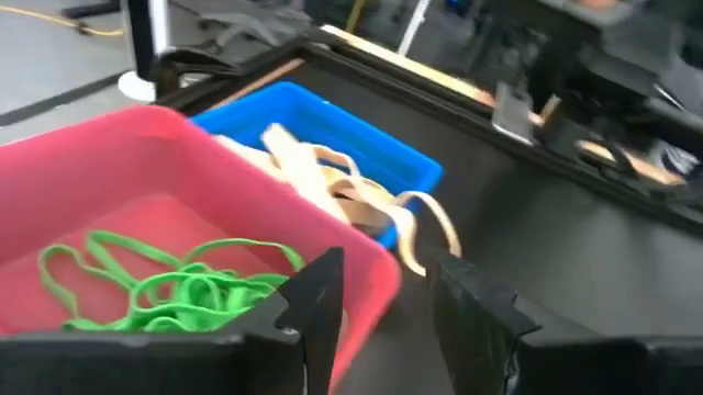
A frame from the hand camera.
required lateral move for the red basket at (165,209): left
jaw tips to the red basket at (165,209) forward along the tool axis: 12.8 centimetres
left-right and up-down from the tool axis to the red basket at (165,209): left by 14.0 centimetres and down by 3.2 centimetres
